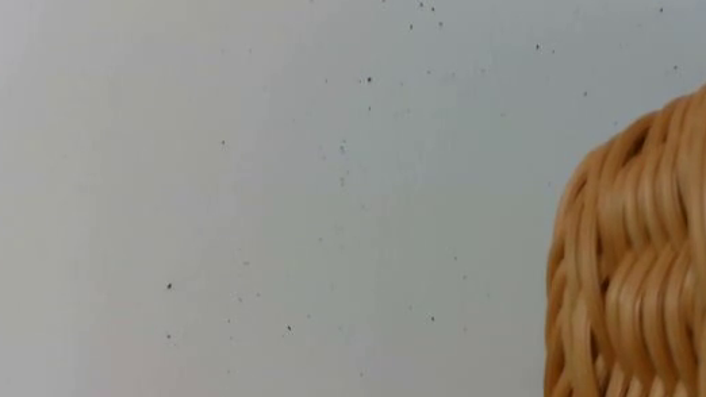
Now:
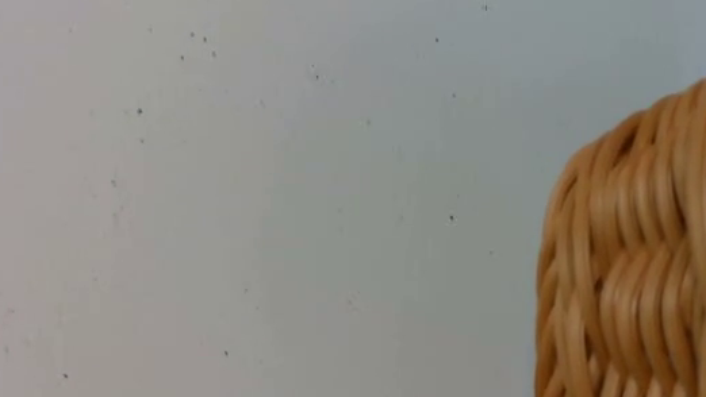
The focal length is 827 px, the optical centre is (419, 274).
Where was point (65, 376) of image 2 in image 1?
[290, 324]
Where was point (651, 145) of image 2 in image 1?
moved
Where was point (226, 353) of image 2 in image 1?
[434, 315]
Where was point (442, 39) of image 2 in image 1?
[665, 5]
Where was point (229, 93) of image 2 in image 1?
[451, 57]
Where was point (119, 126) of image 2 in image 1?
[349, 87]
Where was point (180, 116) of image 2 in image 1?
[405, 79]
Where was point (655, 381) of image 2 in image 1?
moved
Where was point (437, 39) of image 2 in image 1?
[659, 5]
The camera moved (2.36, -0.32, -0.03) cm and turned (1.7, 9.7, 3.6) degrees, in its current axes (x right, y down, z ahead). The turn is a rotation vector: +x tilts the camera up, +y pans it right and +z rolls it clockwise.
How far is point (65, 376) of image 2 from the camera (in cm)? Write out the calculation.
In image 1: (290, 324)
Lens distortion: small
Corrected for the turn = (290, 324) rotated by (-1.7, -9.7, -3.6) degrees = (145, 364)
Parallax in x = 145 - 65 = 80 px
Pixels from centre = 145 - 419 = -274 px
Depth = (focal length * move right - pixels from centre * move ahead) / parallax = (827 * 2.36 - (-274) * (-0.03)) / 80 = (1951.72 - 8.22) / 80 = 1943.5 / 80 = 24.3 cm
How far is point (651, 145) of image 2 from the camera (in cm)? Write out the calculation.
In image 1: it moved, so can't triangulate
Depth: about 14.6 cm
